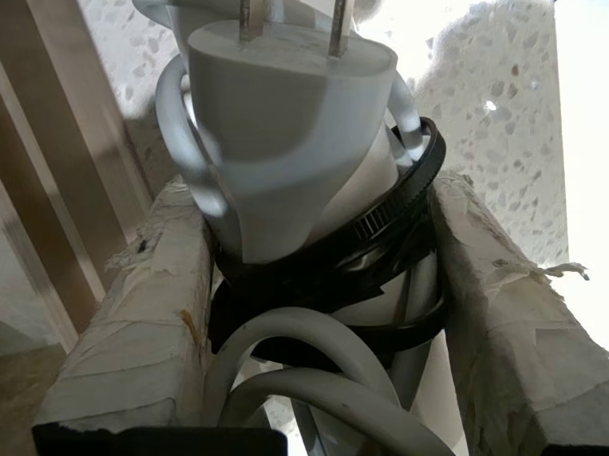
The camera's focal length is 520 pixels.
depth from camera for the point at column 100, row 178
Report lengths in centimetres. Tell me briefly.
The depth of the point at column 100, row 178 is 74.9cm.
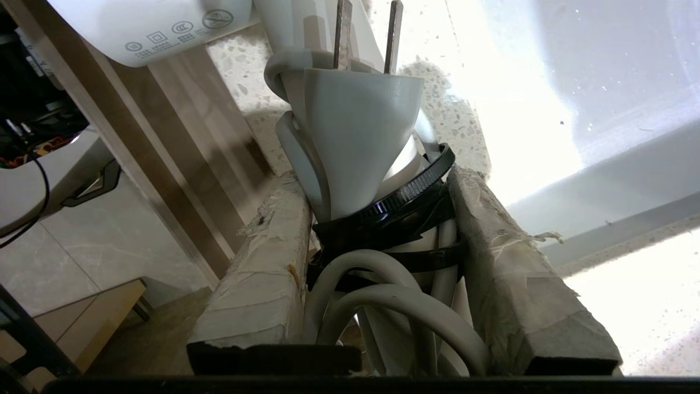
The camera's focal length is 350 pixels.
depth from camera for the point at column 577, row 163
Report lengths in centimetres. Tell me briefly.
The depth of the point at column 577, row 163 is 36.7cm.
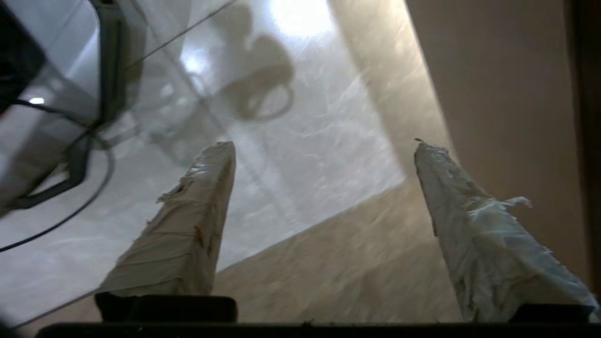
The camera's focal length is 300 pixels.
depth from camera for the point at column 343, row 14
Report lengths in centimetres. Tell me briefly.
The depth of the point at column 343, row 14 is 60.7cm.
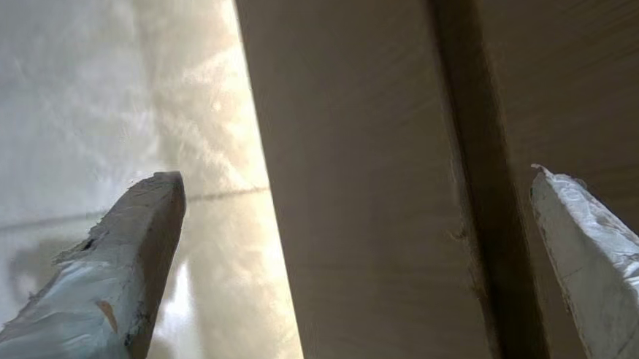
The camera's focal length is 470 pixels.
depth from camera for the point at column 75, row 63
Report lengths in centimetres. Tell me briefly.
The depth of the point at column 75, row 63 is 59.2cm.
